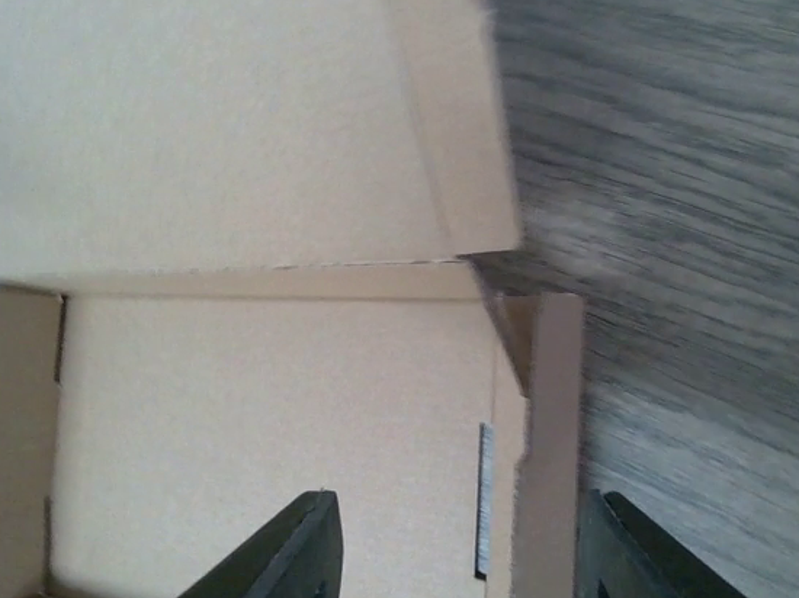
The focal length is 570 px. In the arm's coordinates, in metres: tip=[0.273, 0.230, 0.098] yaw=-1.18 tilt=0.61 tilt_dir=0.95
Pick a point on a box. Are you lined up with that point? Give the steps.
Box: pixel (253, 169)
Spot straight below the gripper: (556, 452)
Gap right in the picture ~ -0.067 m
Gap up in the picture ~ 0.077 m
Picture right, in the arm's axes = (cos(yaw), sin(yaw)) = (cos(-1.18), sin(-1.18)) = (0.381, -0.925)
Picture up, in the arm's axes = (-sin(yaw), cos(yaw)) = (0.925, 0.381)
Move = gap right * picture right + gap up * picture up = -0.067 * (0.381, -0.925) + 0.077 * (0.925, 0.381) = (0.046, 0.091) m
New position = tip + move = (0.273, 0.230) + (0.046, 0.091) = (0.319, 0.321) m
Length of the move = sqrt(0.046**2 + 0.091**2) = 0.102 m
Lined up (within 0.02 m)? 0.102 >= 0.02, so no
